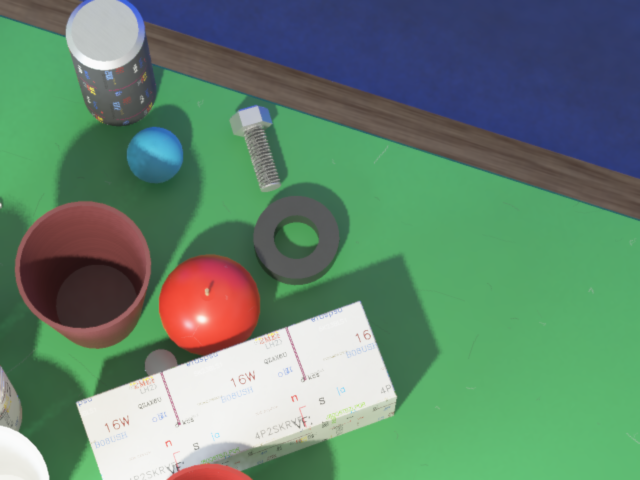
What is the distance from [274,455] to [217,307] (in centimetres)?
11.2

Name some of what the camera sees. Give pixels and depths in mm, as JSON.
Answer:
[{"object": "bolt", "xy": [257, 143], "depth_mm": 1754}, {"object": "ball", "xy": [155, 155], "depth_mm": 1730}]

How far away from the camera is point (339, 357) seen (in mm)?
1661

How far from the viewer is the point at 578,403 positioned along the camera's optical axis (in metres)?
1.724

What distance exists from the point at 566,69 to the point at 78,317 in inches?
34.19

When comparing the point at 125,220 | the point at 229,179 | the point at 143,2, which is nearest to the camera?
the point at 125,220

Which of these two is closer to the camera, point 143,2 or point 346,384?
point 346,384

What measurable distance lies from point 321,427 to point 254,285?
112 mm

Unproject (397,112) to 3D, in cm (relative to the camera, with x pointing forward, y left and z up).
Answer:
(273.2, -8.6, 14.1)

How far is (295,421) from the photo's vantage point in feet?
5.413

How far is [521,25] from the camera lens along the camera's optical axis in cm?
239.0

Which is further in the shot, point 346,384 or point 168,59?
point 168,59

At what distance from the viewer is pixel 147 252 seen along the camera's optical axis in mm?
1639

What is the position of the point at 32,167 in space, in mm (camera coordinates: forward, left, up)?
(1769, 206, 52)

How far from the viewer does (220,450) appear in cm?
164.5

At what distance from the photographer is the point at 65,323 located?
173.5 centimetres

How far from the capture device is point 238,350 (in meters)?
1.663

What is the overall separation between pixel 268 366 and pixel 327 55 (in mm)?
1045
